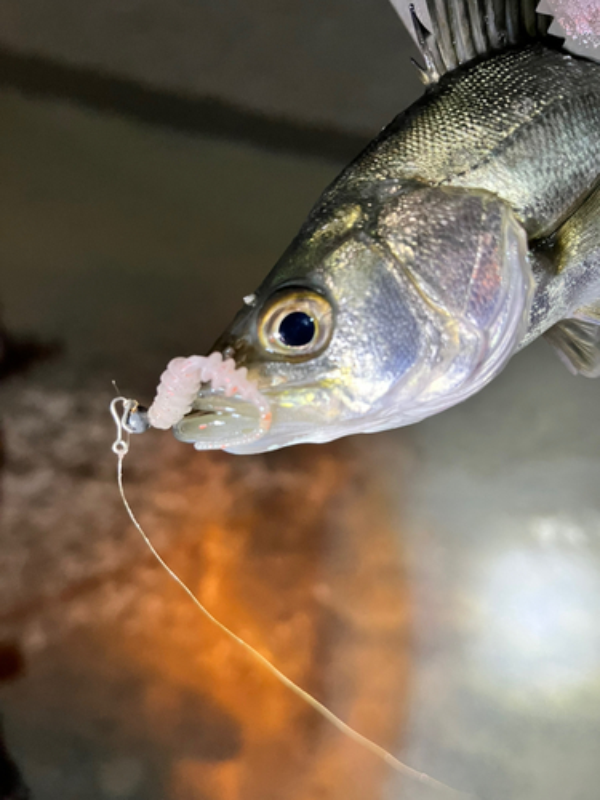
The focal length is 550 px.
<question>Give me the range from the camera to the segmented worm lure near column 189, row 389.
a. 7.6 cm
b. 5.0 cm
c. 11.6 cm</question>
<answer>c</answer>
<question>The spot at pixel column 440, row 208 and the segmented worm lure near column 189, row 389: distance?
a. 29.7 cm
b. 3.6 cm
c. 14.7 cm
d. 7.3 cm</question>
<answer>d</answer>
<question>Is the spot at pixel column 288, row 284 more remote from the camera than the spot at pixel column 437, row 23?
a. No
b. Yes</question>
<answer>a</answer>
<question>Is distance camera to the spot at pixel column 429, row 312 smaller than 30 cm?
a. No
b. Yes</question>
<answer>b</answer>
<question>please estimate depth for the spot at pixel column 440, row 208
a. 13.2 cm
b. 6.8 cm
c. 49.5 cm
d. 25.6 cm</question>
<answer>a</answer>
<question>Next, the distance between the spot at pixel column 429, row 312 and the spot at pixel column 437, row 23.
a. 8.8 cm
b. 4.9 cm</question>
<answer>a</answer>
